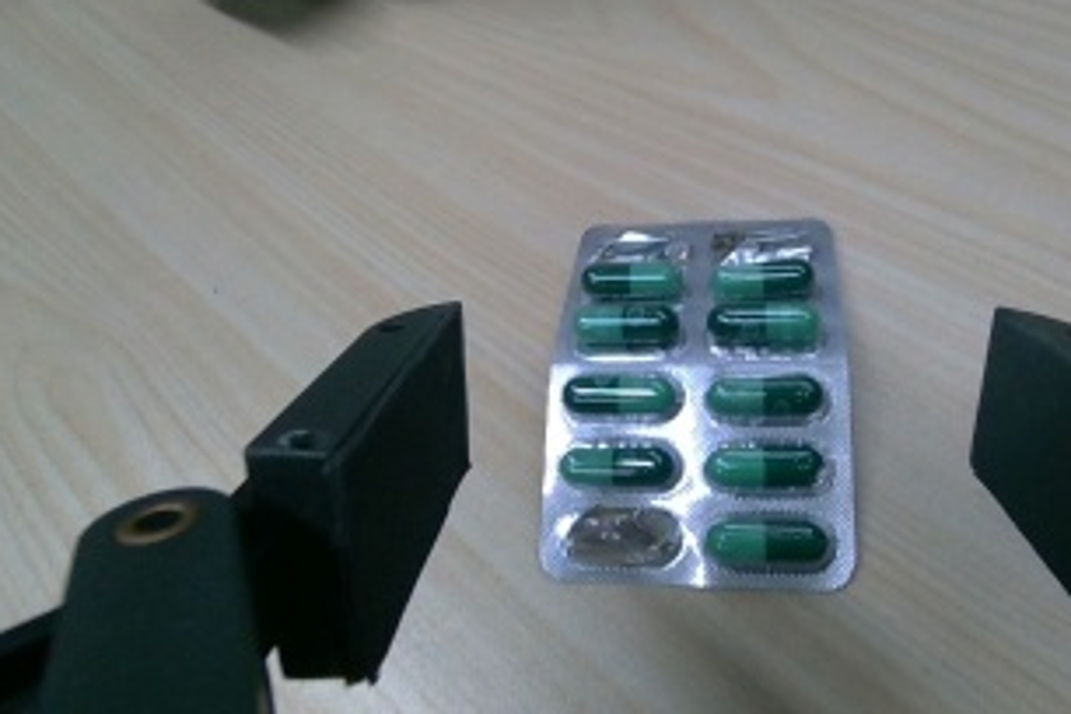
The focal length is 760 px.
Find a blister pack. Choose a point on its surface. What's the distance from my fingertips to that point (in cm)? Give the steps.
Where the fingertips would meet: at (706, 338), depth ≈ 11.2 cm
Blister pack: at (701, 421), depth ≈ 13.7 cm
Forward = object depth - fingertip depth = 13.7 - 11.2 = 2.5 cm
Right of the fingertips ≈ 0.1 cm
Down from the fingertips ≈ 1.7 cm
Straight-line distance = √(forward² + right² + down²) = √(2.5² + 0.1² + 1.7²) = 3.0 cm
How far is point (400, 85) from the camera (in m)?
0.217
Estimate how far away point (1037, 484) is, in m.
0.087
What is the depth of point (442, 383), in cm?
9.0
